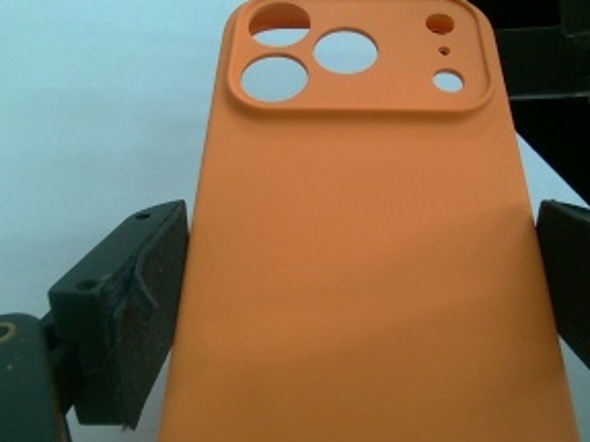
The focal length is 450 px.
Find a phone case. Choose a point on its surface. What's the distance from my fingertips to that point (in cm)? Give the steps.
Where the fingertips would meet: pixel (352, 251), depth ≈ 11.4 cm
Phone case: pixel (366, 350), depth ≈ 7.9 cm
Ahead = object depth - fingertip depth = 7.9 - 11.4 = -3.5 cm
Right of the fingertips ≈ 0.0 cm
Down from the fingertips ≈ 1.5 cm
Distance = √(ahead² + right² + down²) = √((-3.5)² + 0.0² + 1.5²) = 3.8 cm
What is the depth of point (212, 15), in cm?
28.0
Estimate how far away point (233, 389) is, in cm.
7.6
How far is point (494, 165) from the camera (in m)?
0.091
